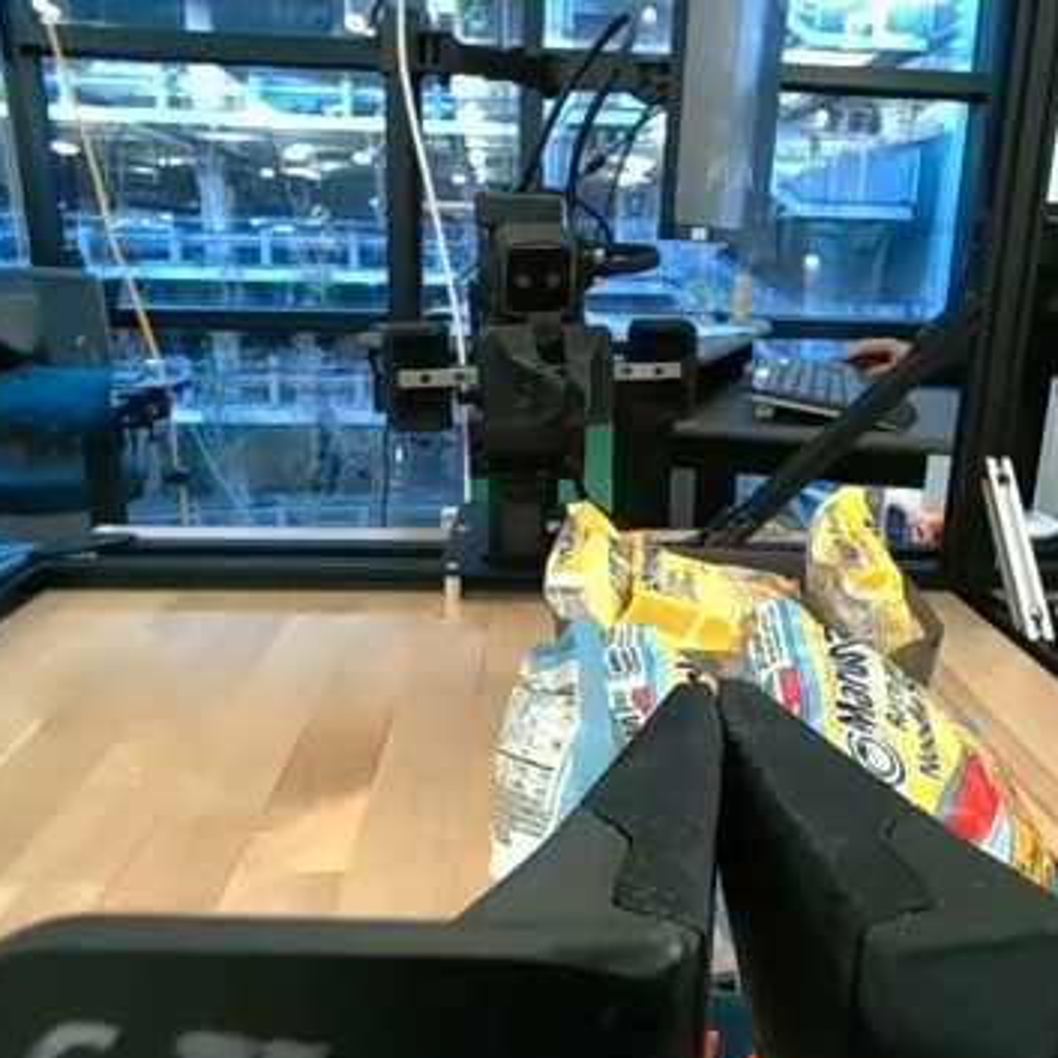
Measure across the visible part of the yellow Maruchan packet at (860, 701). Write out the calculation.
Physical span ≈ 11.9 cm
Opposite edges: (752, 619), (1047, 845)
Apparent span = √((1047 − 752)² + (845 − 619)²) = 372 px
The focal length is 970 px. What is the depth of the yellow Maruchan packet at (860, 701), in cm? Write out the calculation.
Depth = focal length × physical span / apparent span = 970 × 11.9 / 372 = 31.0 cm
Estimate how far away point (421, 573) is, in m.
0.763
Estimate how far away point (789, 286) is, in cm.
357.8
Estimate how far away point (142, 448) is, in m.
2.436
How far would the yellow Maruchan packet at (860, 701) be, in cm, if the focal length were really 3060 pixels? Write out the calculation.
Depth = focal length × physical span / apparent span = 3060 × 11.9 / 372 = 97.9 cm
